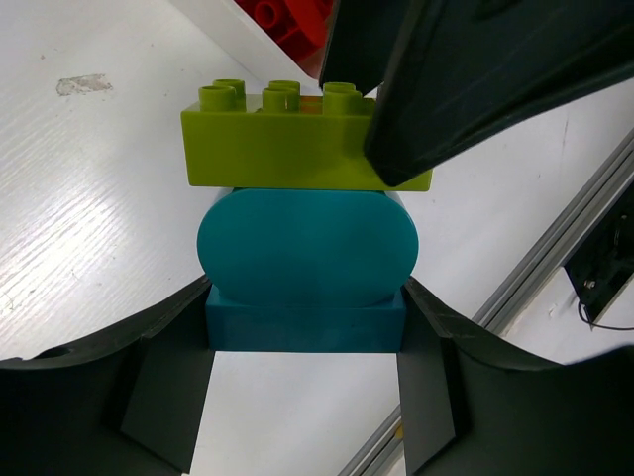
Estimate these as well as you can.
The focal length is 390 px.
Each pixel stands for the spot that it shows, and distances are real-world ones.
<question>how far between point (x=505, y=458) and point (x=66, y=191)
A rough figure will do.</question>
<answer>11 inches</answer>
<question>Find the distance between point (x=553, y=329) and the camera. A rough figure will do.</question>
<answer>18 inches</answer>
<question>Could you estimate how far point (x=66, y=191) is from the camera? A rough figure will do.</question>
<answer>10 inches</answer>
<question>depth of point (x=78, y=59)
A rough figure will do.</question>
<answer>9 inches</answer>
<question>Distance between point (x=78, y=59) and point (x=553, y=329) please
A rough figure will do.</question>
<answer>21 inches</answer>
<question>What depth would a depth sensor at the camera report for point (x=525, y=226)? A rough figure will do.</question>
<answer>17 inches</answer>
